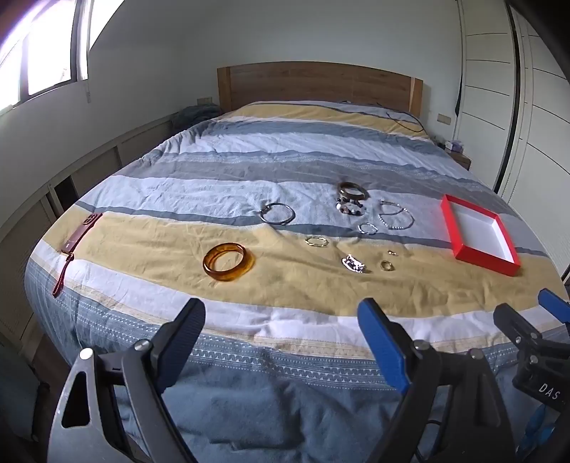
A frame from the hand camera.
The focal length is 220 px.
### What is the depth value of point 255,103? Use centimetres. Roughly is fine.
Close to 145 cm.

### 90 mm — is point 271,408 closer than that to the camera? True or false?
false

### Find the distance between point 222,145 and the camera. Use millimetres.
Around 879 mm.

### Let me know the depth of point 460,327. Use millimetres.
It's roughly 222 mm from the lens.

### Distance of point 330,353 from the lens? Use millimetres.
Close to 224 mm.

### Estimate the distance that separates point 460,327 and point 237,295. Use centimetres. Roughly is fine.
roughly 34 cm

